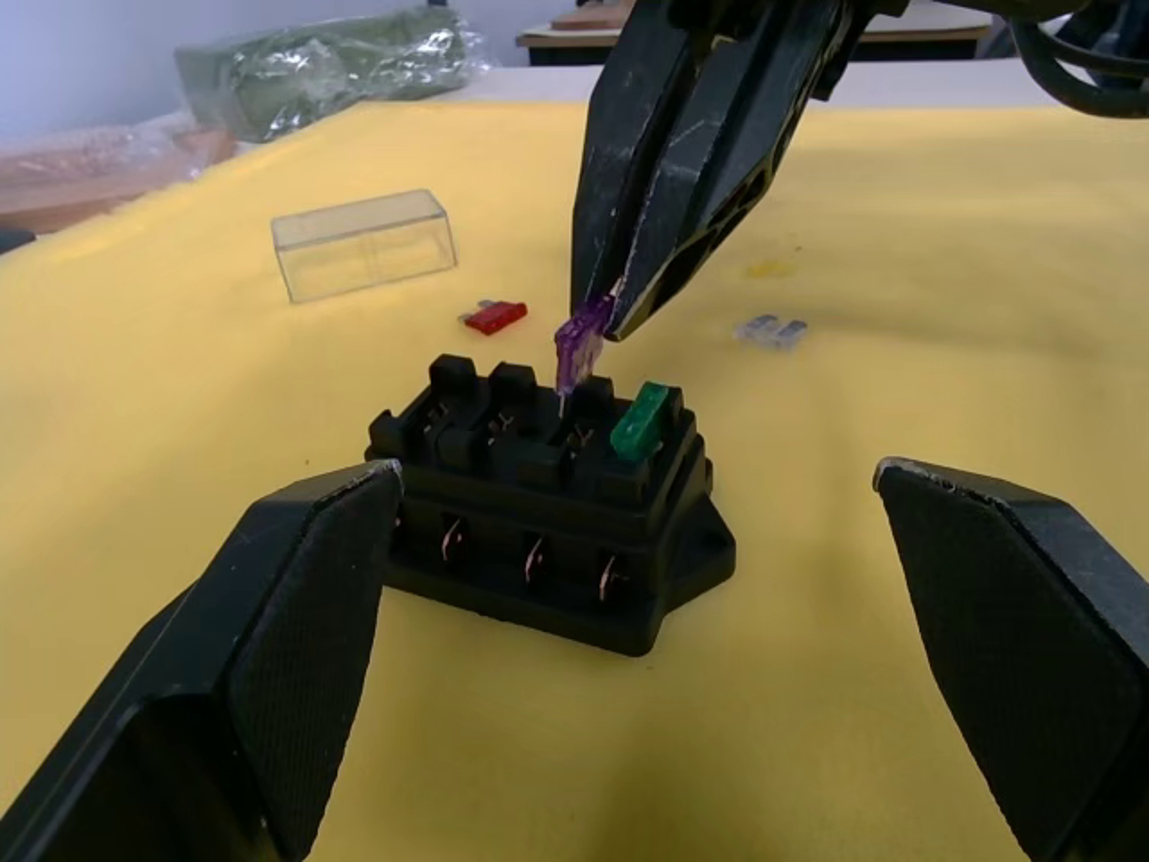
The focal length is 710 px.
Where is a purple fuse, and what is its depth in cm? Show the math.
Position in the image: (578, 347)
Endpoints: (564, 398), (588, 302)
Span in pixels = √((588 − 564)² + (398 − 302)²) = 99 px
Physical span ≈ 1.9 cm
Distance = focal length × physical span / span in pixels = 710 × 1.9 / 99 = 13.6 cm
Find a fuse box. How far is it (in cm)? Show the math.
Position in the image: (548, 505)
Endpoints: (533, 628), (564, 402)
Span in pixels = √((564 − 533)² + (628 − 402)²) = 228 px
Physical span ≈ 4.4 cm
Distance = focal length × physical span / span in pixels = 710 × 4.4 / 228 = 13.7 cm
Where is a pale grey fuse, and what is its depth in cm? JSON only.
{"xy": [771, 327], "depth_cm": 22.2}
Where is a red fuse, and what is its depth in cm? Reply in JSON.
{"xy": [494, 318], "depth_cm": 24.2}
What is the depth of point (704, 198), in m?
0.12
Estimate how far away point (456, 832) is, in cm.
10.4
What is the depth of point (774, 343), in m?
0.21
